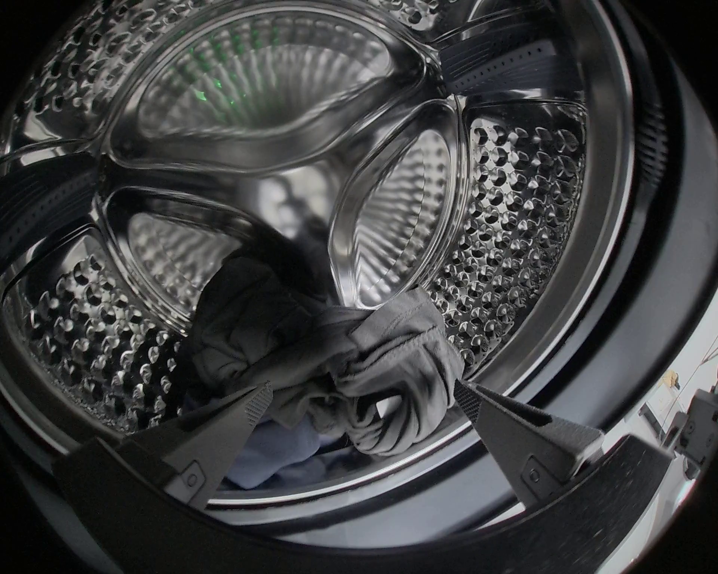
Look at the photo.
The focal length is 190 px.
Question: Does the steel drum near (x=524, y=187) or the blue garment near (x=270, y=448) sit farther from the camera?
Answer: steel drum

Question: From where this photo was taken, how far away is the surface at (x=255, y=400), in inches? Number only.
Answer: 3.1

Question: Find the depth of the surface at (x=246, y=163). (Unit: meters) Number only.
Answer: 0.151

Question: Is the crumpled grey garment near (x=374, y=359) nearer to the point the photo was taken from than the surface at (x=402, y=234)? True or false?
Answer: true

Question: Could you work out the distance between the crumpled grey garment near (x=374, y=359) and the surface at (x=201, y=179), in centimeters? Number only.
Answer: 23.0

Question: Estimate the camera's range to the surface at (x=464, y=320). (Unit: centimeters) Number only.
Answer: 27.1

